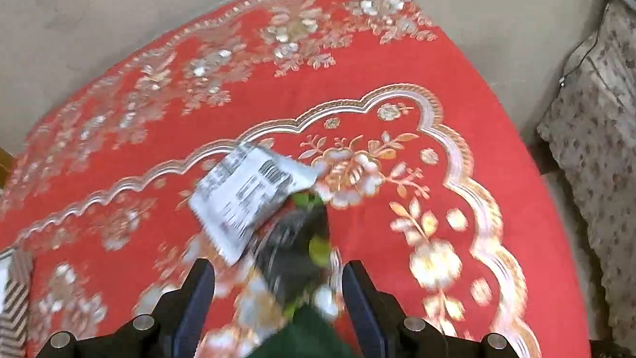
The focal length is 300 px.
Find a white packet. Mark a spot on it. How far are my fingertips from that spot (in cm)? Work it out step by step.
Where the fingertips would meet: at (279, 278), depth: about 12.9 cm
White packet: at (252, 180), depth: about 18.2 cm
Ahead = object depth - fingertip depth = 18.2 - 12.9 = 5.3 cm
Right of the fingertips: about -1.6 cm
Down from the fingertips: about -4.6 cm
Straight-line distance = sqrt(ahead^2 + right^2 + down^2) = sqrt(5.3^2 + (-1.6)^2 + (-4.6)^2) = 7.2 cm
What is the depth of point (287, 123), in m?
0.223
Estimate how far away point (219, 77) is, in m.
0.288
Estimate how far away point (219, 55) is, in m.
0.312
